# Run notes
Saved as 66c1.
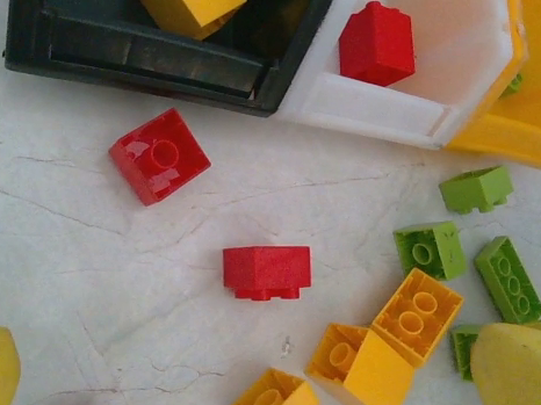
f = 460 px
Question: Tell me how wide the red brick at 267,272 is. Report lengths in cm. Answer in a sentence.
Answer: The estimated width of the red brick at 267,272 is 2.5 cm.

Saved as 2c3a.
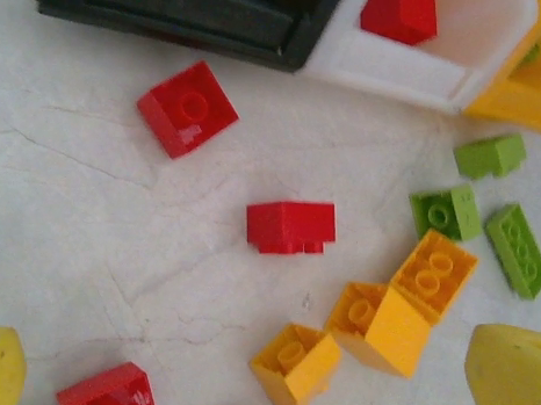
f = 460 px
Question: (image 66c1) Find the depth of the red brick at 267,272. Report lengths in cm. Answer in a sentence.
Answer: Seen from the camera, the red brick at 267,272 lies at a depth of 20.6 cm.

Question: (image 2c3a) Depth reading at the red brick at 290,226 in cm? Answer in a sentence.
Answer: The camera's distance to the red brick at 290,226 comes out to 20.7 cm.

